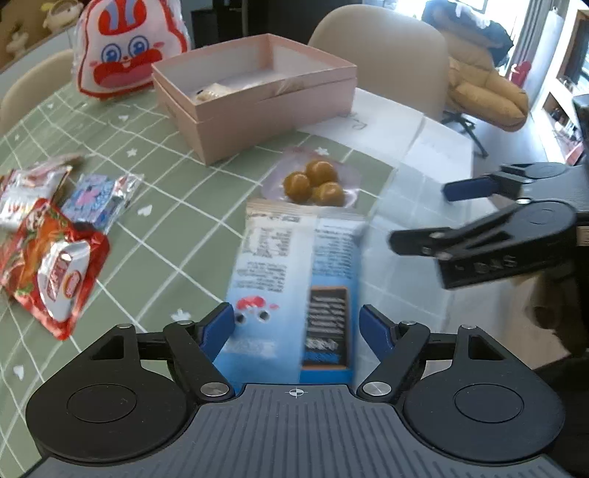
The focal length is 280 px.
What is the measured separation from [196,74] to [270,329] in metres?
0.372

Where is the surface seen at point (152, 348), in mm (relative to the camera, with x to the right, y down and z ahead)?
(-50, 37, 82)

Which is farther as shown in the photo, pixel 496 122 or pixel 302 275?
pixel 496 122

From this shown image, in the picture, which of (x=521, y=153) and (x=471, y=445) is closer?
(x=471, y=445)

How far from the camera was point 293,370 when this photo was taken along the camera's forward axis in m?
0.143

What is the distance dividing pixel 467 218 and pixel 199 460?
272mm

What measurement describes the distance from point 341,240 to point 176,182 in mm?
161

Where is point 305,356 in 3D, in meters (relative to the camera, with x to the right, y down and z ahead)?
(0.006, 0.064, 0.147)

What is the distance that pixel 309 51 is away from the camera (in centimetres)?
30.9

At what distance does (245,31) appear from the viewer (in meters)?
1.799

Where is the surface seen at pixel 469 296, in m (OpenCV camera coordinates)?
(0.139, 0.042, 0.184)

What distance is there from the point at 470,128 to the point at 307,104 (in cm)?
229.9

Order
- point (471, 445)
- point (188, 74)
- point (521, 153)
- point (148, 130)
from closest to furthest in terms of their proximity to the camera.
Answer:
point (471, 445) → point (148, 130) → point (188, 74) → point (521, 153)

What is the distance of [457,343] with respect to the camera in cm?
7.6

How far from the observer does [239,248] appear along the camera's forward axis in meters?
0.200

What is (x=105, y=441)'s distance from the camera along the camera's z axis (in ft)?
0.115

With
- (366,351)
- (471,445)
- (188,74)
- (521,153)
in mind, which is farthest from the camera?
(521,153)

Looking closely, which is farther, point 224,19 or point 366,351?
point 224,19

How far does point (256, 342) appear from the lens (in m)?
0.152

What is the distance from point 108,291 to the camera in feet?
0.567

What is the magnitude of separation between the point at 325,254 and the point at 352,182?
3.60 inches

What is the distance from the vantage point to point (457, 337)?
8.0cm

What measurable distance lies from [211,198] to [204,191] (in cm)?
1.3
